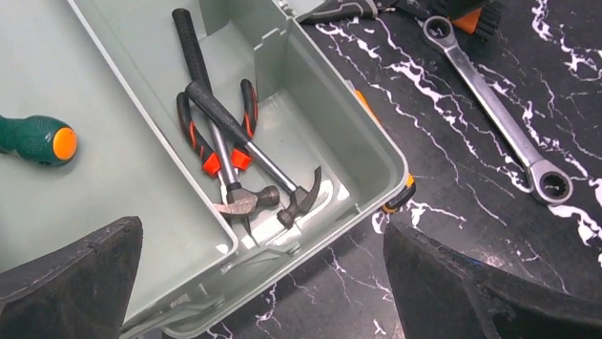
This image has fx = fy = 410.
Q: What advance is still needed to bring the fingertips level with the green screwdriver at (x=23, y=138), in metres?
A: About 0.114 m
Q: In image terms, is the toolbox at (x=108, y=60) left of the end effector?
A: Yes
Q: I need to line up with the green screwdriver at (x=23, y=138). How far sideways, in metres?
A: Left: 0.161 m
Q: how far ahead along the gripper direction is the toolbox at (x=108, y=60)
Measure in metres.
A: About 0.151 m
